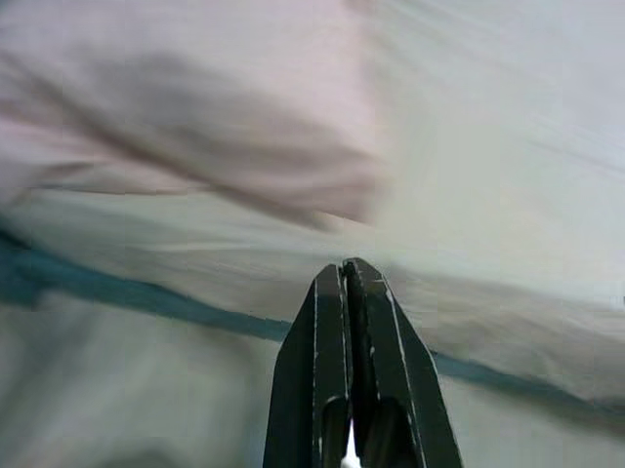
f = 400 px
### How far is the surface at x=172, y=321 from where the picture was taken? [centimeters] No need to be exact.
85 centimeters

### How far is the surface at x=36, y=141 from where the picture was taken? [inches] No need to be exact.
13 inches

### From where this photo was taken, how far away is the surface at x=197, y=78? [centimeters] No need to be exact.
29 centimeters

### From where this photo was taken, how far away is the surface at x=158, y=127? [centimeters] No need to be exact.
33 centimeters

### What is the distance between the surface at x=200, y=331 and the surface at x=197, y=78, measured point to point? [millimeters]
662 millimeters

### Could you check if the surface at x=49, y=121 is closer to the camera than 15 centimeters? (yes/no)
no

